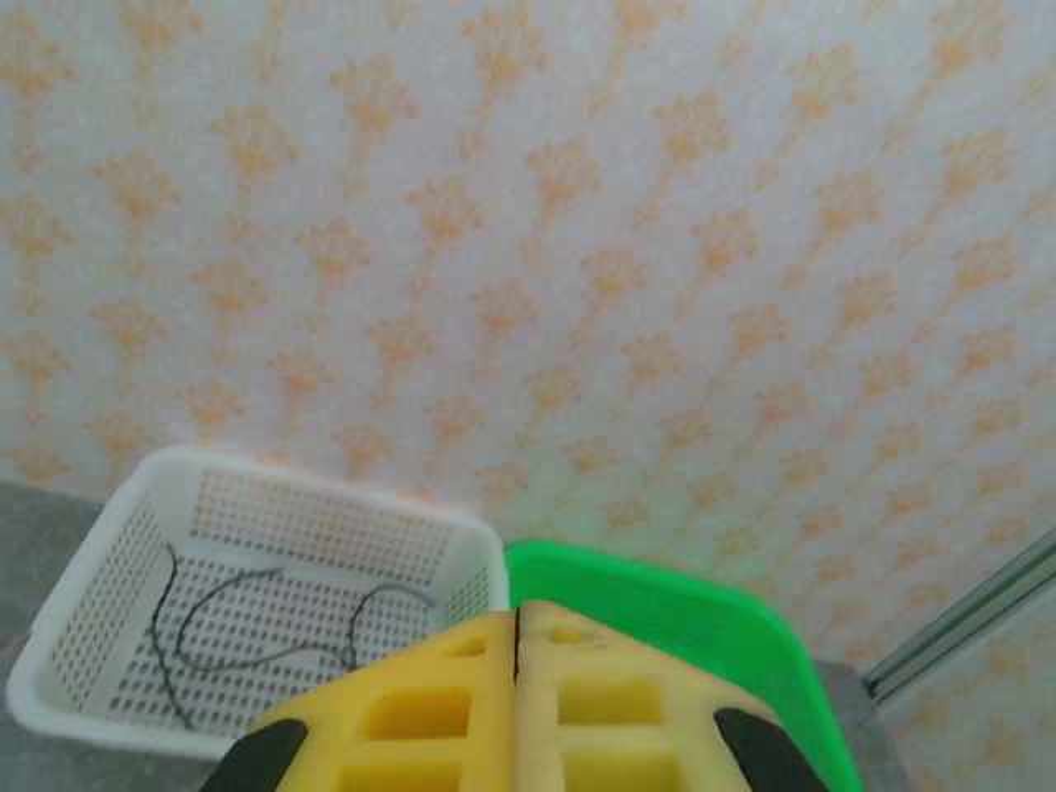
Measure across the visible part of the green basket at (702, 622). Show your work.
Real span ≈ 36.7 cm
Edges: (529, 541), (833, 717)
Apparent span = √((833 - 529)² + (717 - 541)²) = 351 px
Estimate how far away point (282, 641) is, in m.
0.603
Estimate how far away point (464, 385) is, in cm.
58.9
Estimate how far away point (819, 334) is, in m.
0.572
